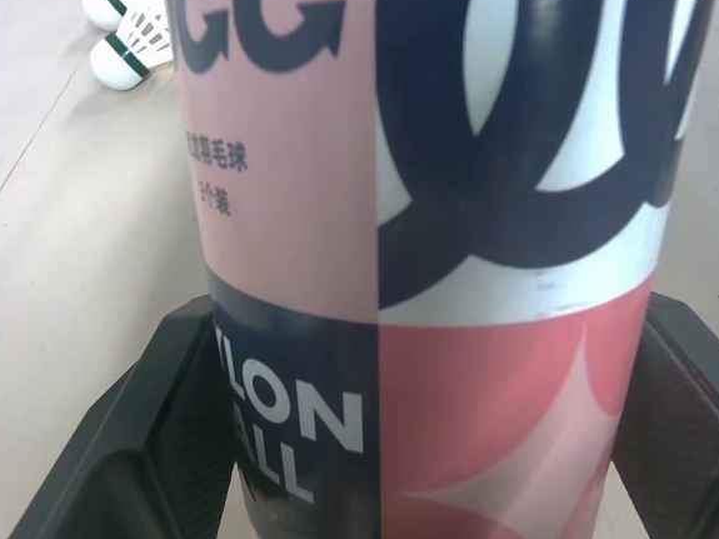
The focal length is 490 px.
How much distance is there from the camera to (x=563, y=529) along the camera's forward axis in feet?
0.207

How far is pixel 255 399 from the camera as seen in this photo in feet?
0.201

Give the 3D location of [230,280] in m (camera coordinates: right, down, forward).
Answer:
(-0.015, 0.001, 0.059)

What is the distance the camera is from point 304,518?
6.3 cm

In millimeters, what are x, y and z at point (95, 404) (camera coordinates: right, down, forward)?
(-33, 17, 62)

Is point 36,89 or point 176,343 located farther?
point 36,89

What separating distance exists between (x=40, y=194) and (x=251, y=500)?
231 mm

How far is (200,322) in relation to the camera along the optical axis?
7.1cm

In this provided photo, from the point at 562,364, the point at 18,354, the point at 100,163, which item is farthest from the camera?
the point at 100,163

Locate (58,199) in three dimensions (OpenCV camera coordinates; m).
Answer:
(-0.144, -0.033, 0.238)

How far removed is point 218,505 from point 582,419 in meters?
0.053

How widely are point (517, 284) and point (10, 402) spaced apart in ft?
0.650

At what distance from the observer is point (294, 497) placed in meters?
0.062

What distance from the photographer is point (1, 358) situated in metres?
0.191

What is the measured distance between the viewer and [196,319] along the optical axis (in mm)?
72

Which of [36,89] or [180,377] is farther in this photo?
[36,89]

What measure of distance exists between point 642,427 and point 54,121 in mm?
311

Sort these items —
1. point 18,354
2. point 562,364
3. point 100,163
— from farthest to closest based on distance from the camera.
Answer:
point 100,163, point 18,354, point 562,364

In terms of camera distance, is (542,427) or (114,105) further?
(114,105)

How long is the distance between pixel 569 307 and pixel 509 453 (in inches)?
0.71

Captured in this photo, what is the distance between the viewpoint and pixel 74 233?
223 mm

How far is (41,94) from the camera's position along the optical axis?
292 mm

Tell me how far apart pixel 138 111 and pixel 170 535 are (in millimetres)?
255
